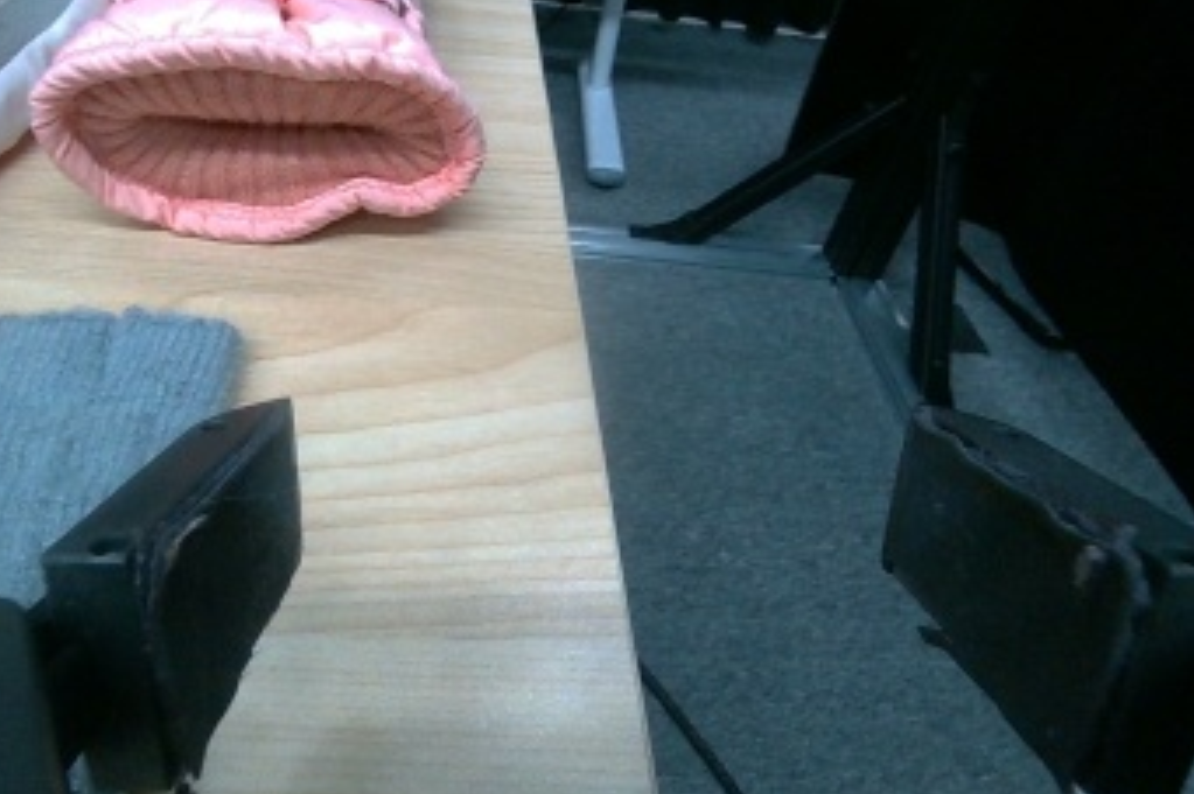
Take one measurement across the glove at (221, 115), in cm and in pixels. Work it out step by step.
Physical size ≈ 9.6 cm
Edge pixels: (36, 115), (474, 115)
Size in pixels = 474 - 36 = 438 px
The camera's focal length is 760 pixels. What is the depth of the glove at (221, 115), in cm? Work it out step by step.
Distance = focal length * physical size / size in pixels = 760 * 9.6 / 438 = 16.7 cm
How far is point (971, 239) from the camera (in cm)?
138.1
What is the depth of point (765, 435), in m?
0.996
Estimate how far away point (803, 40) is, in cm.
205.5
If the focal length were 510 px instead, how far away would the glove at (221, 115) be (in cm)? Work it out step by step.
Distance = focal length * physical size / size in pixels = 510 * 9.6 / 438 = 11.2 cm
